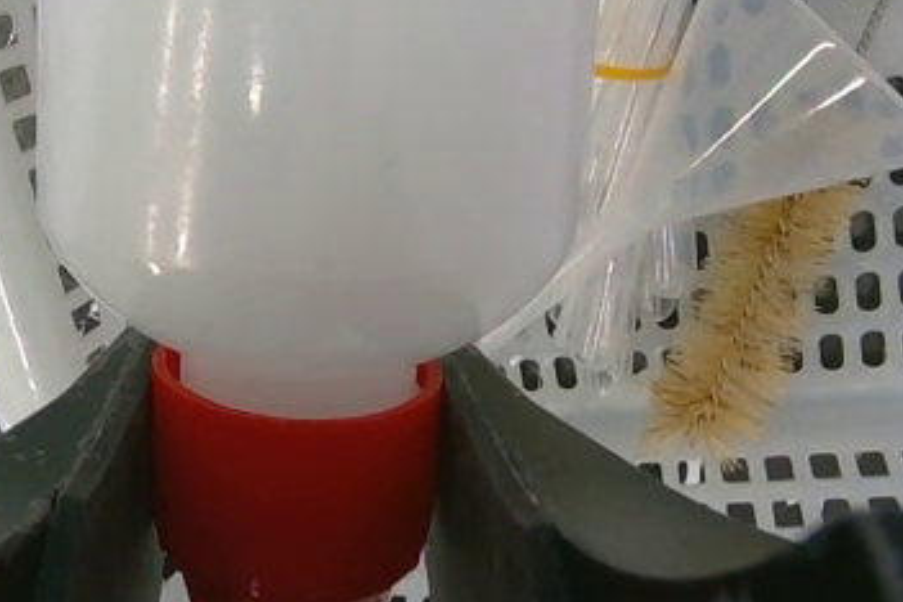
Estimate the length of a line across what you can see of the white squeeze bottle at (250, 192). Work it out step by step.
Physical size ≈ 5.2 cm
Opposite edges: (42, 192), (572, 192)
Size in pixels = 572 − 42 = 530 px
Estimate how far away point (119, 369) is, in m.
0.118
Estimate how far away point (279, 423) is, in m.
0.097
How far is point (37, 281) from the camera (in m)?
0.204
